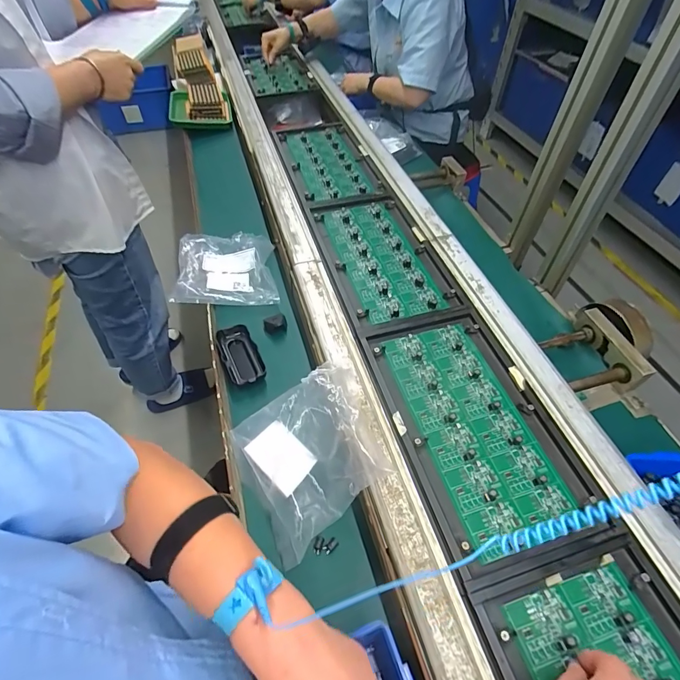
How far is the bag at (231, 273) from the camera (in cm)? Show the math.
Edge pixels: (169, 296), (279, 296)
Actual size ~ 20.3 cm
Size in pixels = 279 - 169 = 110 px
Focal length ~ 390 px
Distance from the camera = focal length * actual size / size in pixels = 390 * 20.3 / 110 = 72.0 cm
